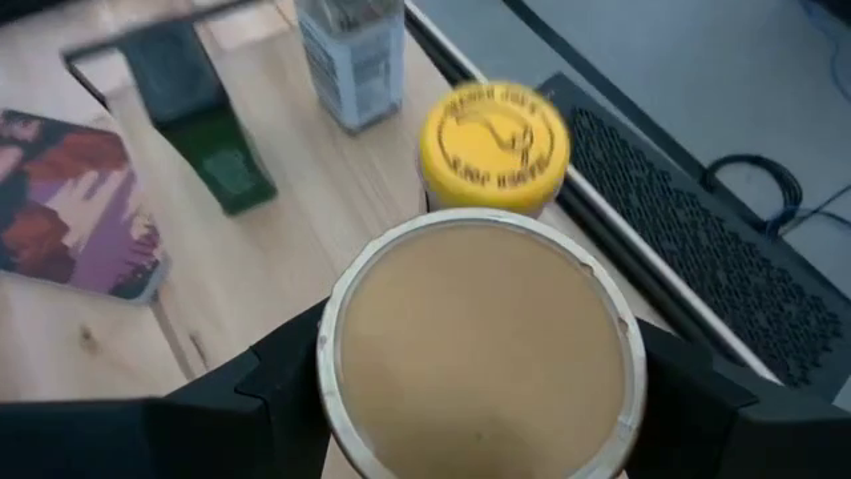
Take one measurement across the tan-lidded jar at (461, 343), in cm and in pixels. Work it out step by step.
Real size ≈ 5.9 cm
Endpoints: (317, 343), (642, 343)
Size in the image = 642 - 317 = 325 px
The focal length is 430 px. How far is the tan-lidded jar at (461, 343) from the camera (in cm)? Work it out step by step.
Distance = focal length × real size / size in the image = 430 × 5.9 / 325 = 7.8 cm
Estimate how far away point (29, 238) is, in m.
0.367
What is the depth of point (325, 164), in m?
0.255
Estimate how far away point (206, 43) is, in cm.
47.6
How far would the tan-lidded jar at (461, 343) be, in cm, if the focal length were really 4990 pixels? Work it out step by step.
Distance = focal length × real size / size in the image = 4990 × 5.9 / 325 = 90.6 cm
